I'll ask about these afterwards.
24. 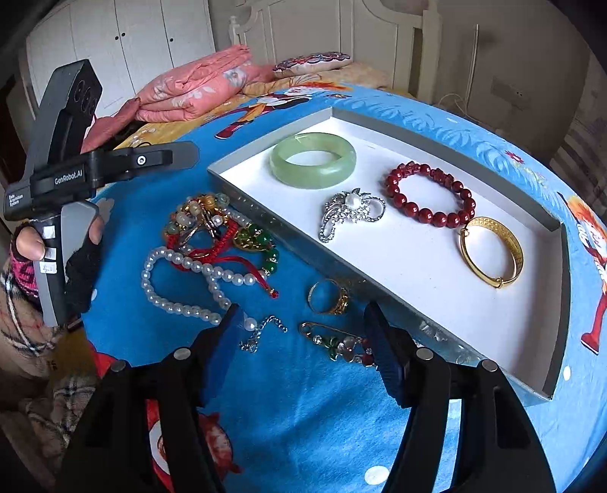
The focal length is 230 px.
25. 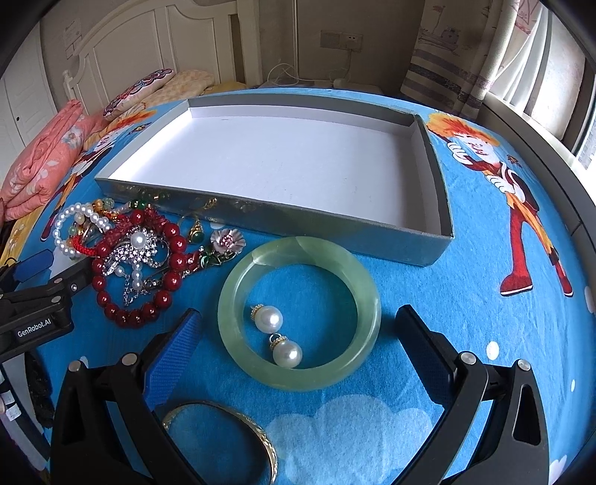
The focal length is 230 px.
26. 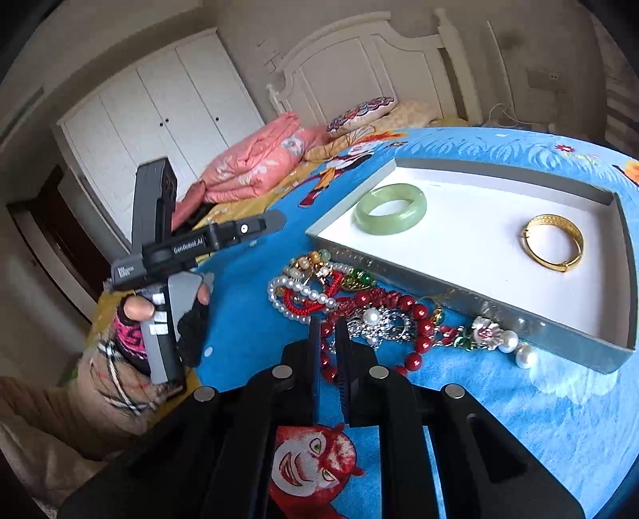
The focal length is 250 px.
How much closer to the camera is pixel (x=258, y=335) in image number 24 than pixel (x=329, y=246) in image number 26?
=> 0.098 meters
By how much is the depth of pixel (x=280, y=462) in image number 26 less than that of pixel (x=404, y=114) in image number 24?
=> 0.183 meters
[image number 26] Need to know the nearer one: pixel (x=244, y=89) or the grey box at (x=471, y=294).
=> the grey box at (x=471, y=294)
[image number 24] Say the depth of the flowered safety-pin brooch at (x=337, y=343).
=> 0.118 meters
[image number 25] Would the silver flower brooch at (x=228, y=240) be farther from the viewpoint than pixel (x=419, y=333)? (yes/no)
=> yes
